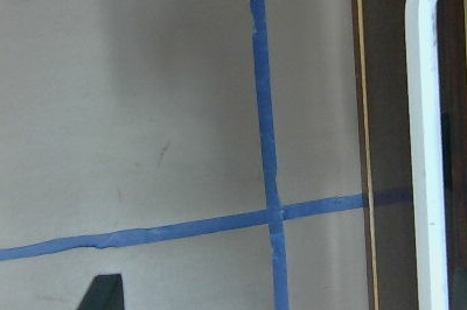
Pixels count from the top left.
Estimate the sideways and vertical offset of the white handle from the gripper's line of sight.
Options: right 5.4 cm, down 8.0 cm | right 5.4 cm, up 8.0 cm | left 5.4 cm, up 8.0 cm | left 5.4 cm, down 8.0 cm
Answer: right 5.4 cm, up 8.0 cm
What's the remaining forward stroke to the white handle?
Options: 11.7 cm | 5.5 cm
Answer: 5.5 cm
